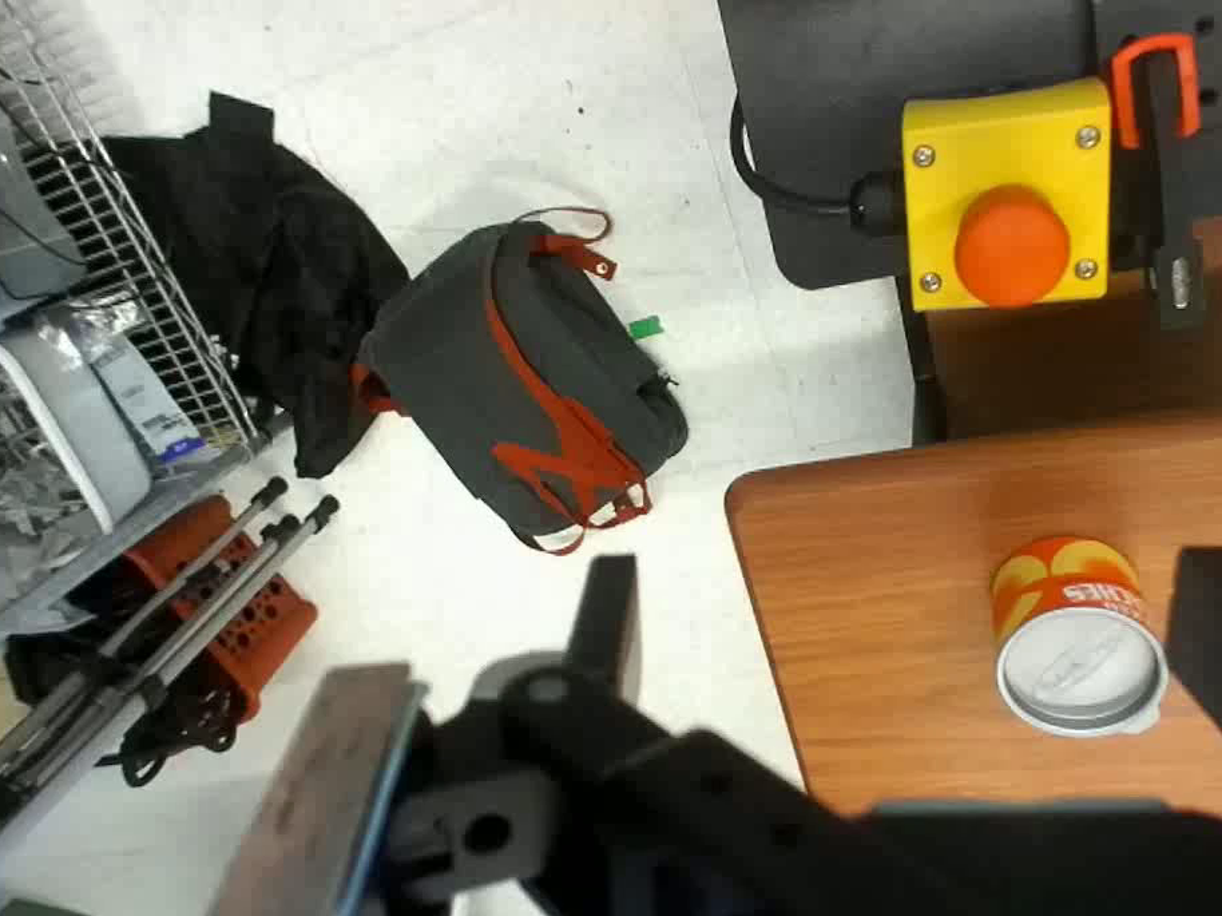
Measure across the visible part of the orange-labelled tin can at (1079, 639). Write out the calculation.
Real size ≈ 8.5 cm
Edges: (1074, 537), (1084, 735)
Size in pixels = √((1084 − 1074)² + (735 − 537)²) = 198 px
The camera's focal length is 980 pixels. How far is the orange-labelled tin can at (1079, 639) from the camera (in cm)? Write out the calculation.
Depth = focal length × real size / size in pixels = 980 × 8.5 / 198 = 42.1 cm
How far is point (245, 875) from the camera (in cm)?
8.6
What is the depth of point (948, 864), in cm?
8.3
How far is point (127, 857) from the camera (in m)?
2.261
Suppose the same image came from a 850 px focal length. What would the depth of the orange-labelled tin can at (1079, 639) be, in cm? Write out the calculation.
Depth = focal length × real size / size in pixels = 850 × 8.5 / 198 = 36.5 cm
